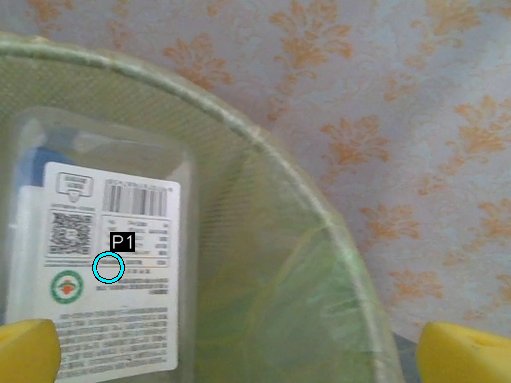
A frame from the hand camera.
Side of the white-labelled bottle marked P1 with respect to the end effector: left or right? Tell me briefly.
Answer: Left!
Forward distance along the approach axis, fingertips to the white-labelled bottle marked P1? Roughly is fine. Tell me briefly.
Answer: 61 mm along the approach axis.
